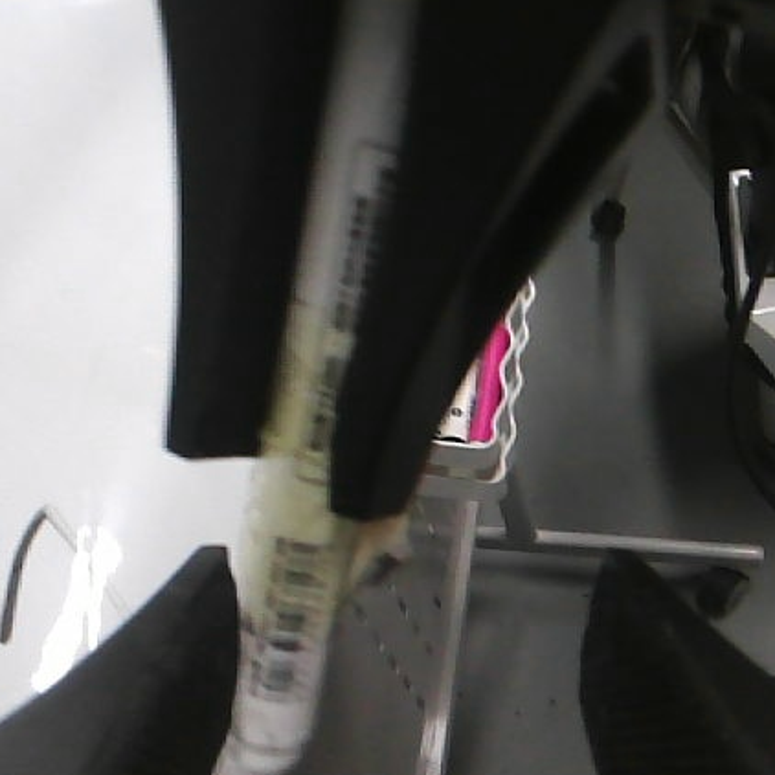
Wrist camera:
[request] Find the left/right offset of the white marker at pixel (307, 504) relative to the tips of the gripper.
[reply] 1.3 centimeters left.
